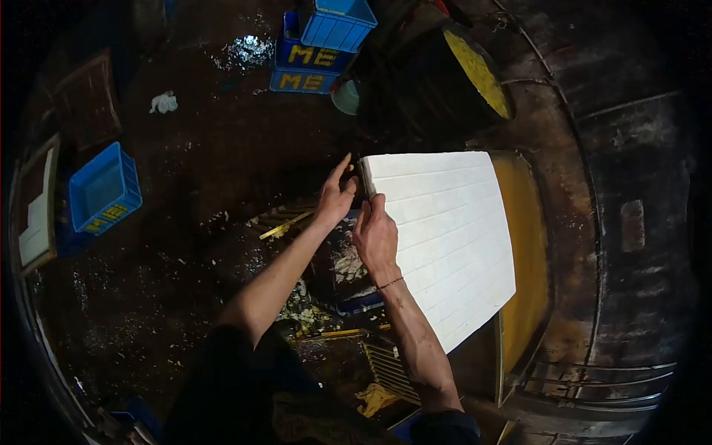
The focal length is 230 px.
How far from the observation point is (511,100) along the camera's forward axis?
0.86 metres

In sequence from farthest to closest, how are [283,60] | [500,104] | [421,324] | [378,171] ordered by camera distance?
1. [283,60]
2. [500,104]
3. [378,171]
4. [421,324]

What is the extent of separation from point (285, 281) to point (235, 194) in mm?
1107

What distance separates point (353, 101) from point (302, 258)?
153.2 centimetres

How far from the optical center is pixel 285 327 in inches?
46.48

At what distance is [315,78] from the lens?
1.33 metres

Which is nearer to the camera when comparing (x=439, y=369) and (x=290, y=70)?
(x=439, y=369)

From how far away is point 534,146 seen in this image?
114.1 centimetres

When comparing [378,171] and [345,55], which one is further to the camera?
[345,55]

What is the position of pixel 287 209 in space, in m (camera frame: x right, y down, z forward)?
(-0.389, -0.087, 1.284)

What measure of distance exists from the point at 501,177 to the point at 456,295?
2.890 ft

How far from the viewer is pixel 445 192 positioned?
0.53 metres

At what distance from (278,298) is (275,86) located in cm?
152.4

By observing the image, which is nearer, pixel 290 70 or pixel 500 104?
pixel 500 104

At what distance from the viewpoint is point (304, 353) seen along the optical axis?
120.7cm

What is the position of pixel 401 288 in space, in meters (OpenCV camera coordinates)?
(0.071, 0.100, 0.342)

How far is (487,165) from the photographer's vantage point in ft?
2.10

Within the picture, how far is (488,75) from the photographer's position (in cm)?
82.3

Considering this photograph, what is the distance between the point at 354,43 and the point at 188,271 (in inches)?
61.89

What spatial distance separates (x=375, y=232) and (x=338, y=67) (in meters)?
1.43

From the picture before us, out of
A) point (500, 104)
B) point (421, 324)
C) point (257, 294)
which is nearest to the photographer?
point (257, 294)

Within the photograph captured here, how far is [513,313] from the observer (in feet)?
3.39

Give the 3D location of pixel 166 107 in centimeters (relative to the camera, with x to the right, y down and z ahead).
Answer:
(-122.2, -76.2, 95.0)
